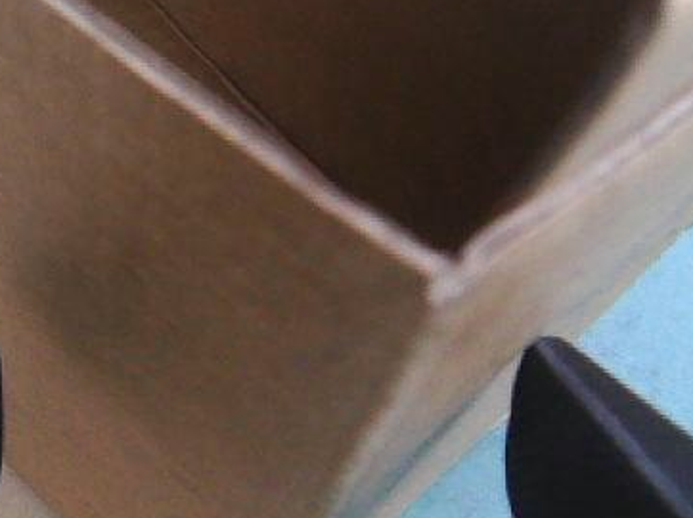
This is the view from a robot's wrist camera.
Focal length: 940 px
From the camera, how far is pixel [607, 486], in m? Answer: 0.100 meters
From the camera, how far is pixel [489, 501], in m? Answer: 0.244 meters
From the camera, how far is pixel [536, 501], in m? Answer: 0.118 meters
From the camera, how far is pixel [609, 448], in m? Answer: 0.099 meters
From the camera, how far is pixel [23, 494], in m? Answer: 0.229 meters
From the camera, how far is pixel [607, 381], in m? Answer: 0.112 meters
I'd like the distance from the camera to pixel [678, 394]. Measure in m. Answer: 0.262 meters
